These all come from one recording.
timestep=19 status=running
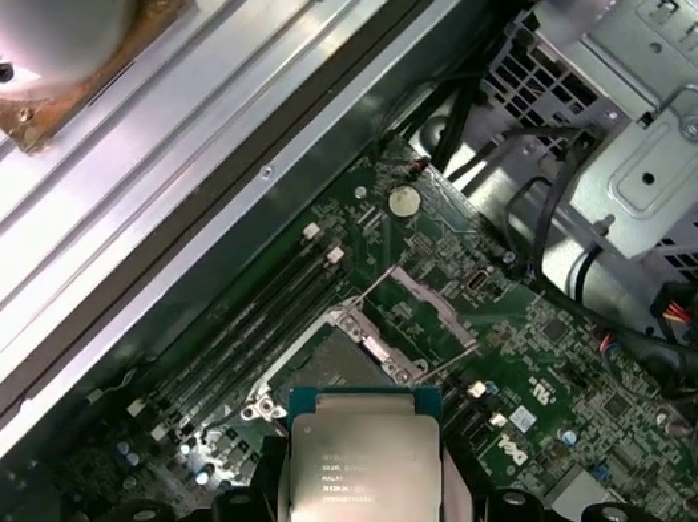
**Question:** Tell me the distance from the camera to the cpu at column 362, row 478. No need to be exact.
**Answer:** 0.15m.

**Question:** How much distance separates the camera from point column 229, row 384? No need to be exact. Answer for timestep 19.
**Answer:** Point column 229, row 384 sits about 0.32m away.

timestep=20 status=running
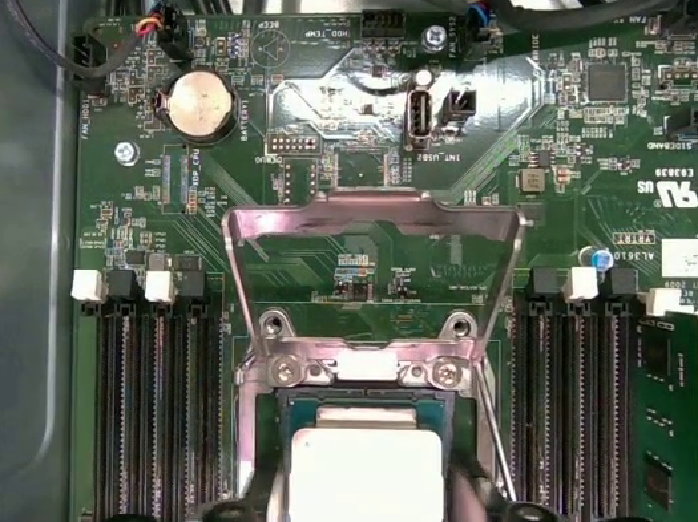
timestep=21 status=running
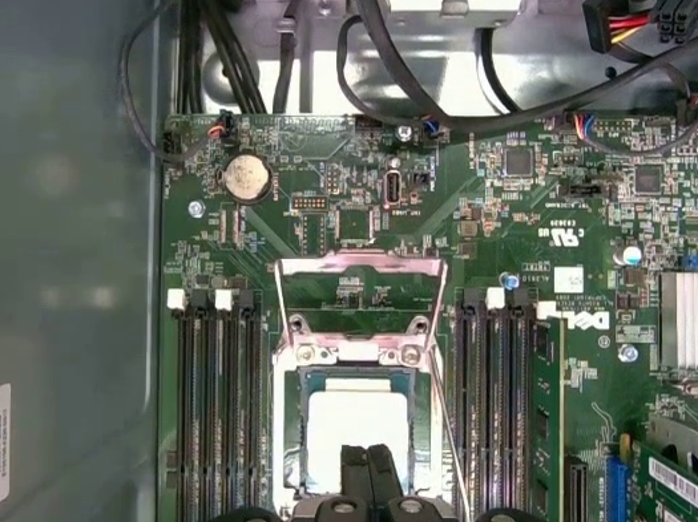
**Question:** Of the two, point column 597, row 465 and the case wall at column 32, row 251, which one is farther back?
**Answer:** Probably point column 597, row 465.

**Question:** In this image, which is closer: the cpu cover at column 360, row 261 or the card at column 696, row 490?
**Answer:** The card is closer.

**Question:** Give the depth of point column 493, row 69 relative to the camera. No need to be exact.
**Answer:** Around 0.24m.

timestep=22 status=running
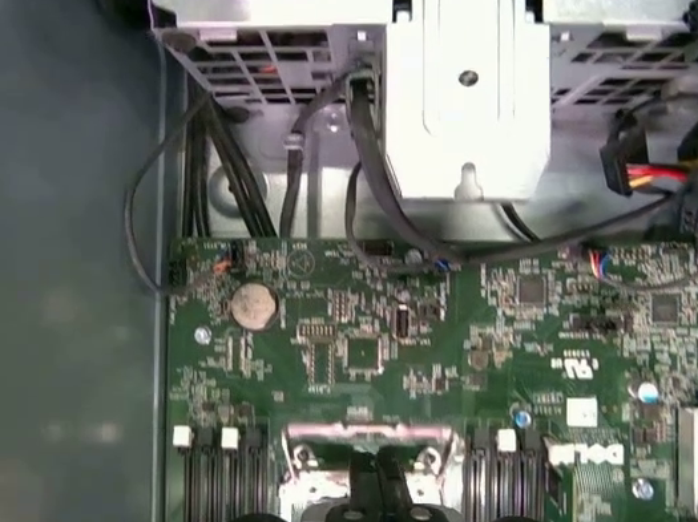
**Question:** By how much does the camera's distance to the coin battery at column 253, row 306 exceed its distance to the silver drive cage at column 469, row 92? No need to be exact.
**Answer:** My estimate is 0.08m.

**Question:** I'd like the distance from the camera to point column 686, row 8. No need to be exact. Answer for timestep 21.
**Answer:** It's roughly 0.15m from the lens.

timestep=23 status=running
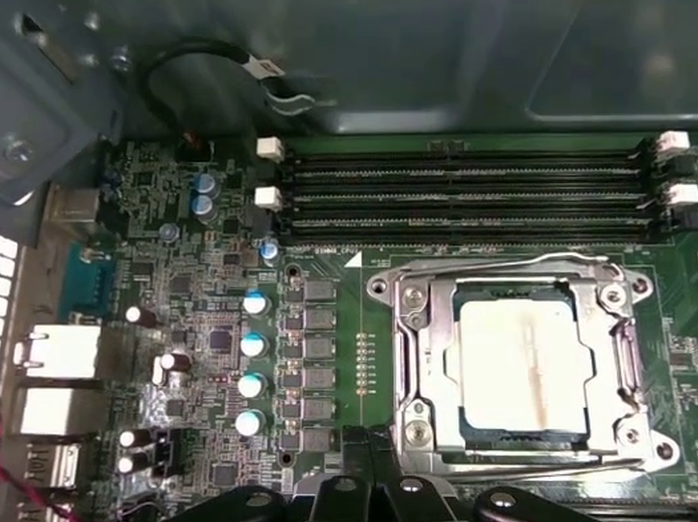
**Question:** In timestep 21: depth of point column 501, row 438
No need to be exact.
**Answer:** Roughly 0.24m from the viewpoint.

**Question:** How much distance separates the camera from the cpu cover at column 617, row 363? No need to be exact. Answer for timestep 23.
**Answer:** 0.18m.

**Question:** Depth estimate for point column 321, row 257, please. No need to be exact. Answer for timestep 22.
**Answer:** 0.24m, roughly.

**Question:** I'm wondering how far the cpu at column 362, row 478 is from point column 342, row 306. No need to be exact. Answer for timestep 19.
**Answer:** Estimated: 0.18m.

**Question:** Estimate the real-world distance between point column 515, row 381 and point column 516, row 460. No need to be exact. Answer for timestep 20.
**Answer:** roughly 0.02m

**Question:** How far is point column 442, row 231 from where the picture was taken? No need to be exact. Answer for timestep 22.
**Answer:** Depth: 0.25m.

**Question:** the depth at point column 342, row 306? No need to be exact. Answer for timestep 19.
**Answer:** 0.33m, roughly.

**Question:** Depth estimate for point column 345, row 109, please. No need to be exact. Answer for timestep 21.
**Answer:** Point column 345, row 109 sits about 0.25m away.

